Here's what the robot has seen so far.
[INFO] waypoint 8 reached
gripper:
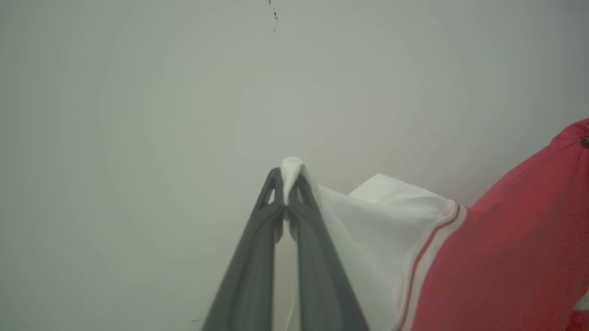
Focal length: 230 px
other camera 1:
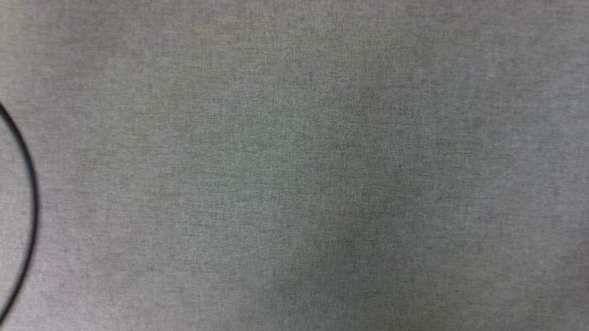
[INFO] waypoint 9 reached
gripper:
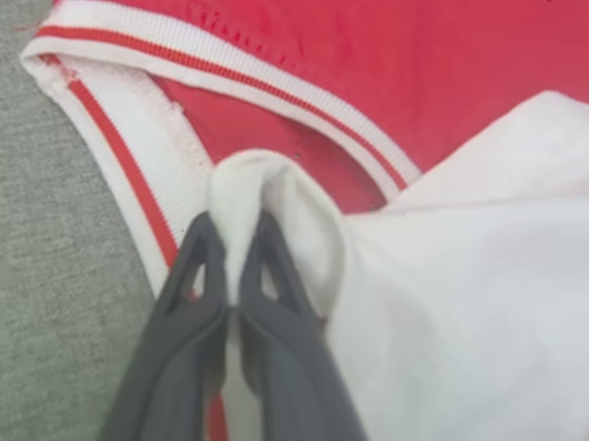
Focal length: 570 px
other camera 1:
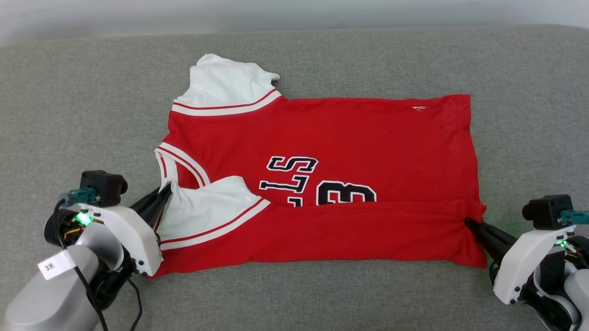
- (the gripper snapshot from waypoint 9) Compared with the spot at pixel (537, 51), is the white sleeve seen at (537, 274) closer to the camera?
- Yep.
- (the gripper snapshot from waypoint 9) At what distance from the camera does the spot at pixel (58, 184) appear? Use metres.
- About 0.127 m.
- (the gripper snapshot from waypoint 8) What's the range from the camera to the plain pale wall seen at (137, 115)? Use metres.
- About 0.285 m.
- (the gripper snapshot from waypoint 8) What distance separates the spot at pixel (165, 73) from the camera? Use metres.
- About 0.292 m.
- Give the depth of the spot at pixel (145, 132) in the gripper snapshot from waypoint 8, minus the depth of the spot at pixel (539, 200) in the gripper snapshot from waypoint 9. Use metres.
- 0.151 m.
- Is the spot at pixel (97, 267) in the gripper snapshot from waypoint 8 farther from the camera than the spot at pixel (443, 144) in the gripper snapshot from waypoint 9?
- Yep.
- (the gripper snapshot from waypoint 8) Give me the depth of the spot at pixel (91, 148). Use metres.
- About 0.271 m.
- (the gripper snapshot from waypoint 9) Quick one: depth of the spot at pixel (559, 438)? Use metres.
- About 0.116 m.
